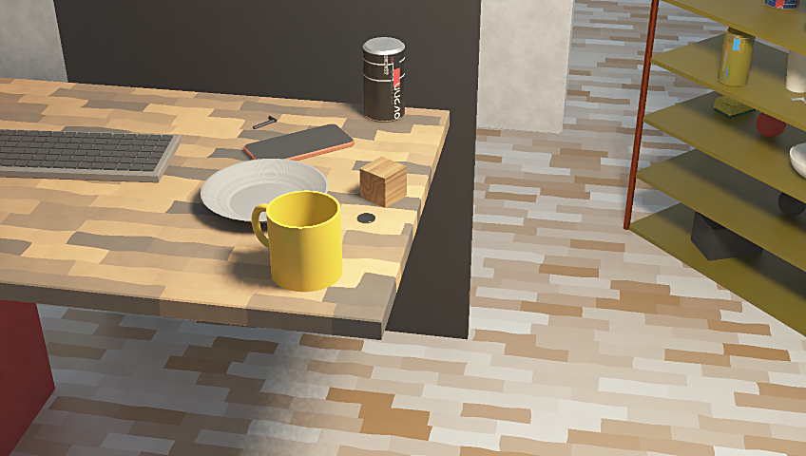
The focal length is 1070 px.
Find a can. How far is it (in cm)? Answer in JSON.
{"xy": [384, 79], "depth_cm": 166.2}
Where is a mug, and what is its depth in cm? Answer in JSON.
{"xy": [302, 247], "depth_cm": 127.1}
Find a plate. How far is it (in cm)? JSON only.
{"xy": [258, 185], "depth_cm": 152.3}
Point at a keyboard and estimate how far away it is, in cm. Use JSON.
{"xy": [86, 155], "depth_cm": 158.3}
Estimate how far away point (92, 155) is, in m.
1.58
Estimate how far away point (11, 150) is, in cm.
159.3
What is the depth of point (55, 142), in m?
1.61
